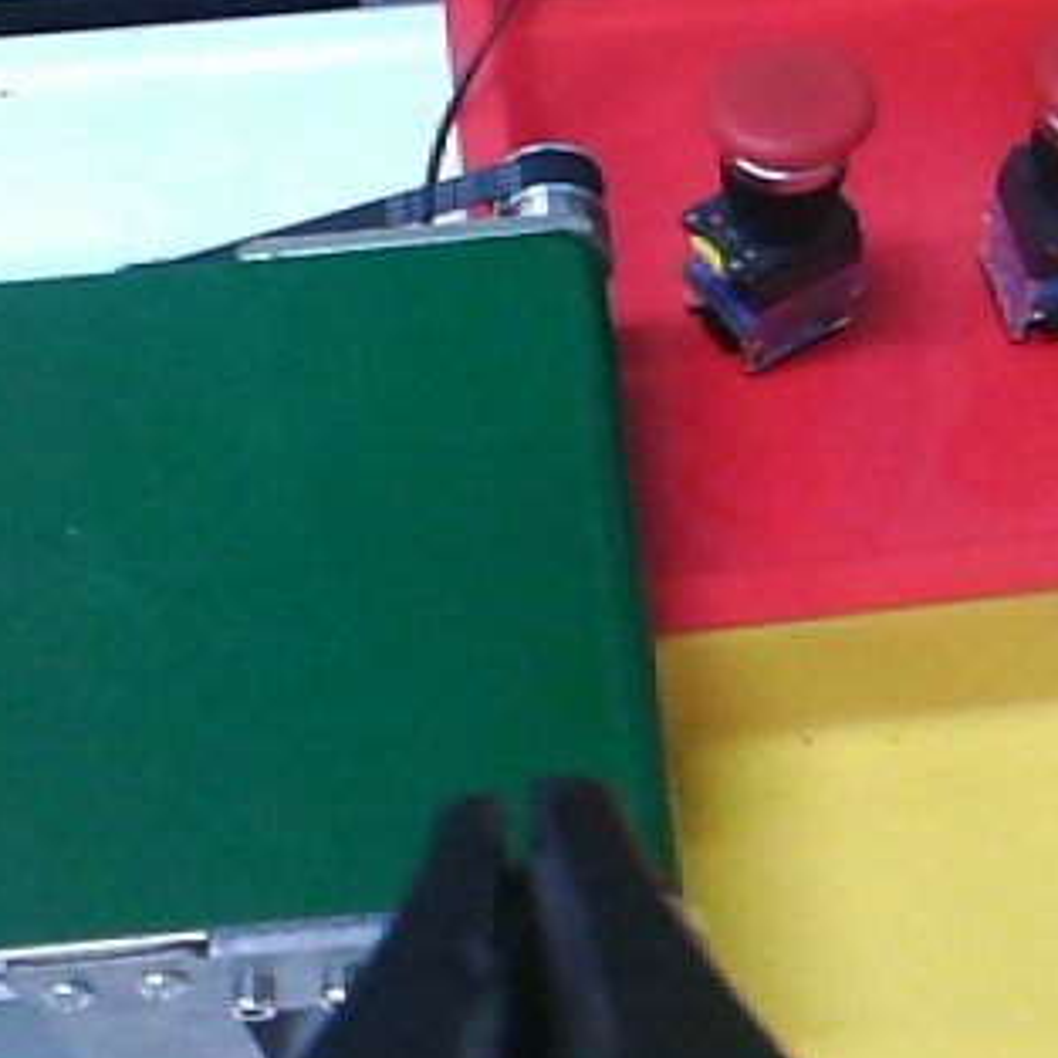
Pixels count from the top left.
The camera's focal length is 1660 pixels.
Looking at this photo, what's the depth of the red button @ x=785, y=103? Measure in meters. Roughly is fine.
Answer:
Seen from the camera, the red button @ x=785, y=103 lies at a depth of 0.36 meters.
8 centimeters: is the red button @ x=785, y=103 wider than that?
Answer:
no
